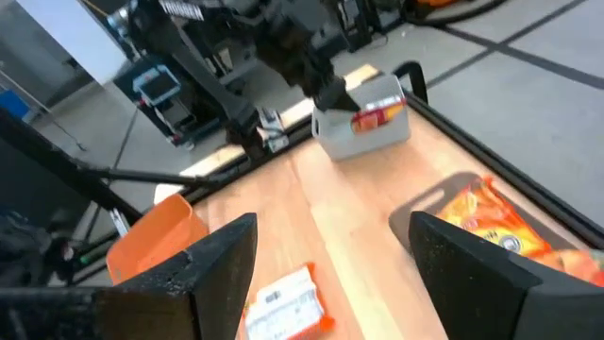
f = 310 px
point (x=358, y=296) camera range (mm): 452
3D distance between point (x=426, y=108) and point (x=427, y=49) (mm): 2083
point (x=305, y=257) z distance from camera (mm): 539
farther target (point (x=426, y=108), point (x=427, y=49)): point (x=427, y=49)
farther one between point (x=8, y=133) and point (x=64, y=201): point (x=64, y=201)
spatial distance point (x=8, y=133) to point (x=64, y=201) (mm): 2684
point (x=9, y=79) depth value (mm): 4226
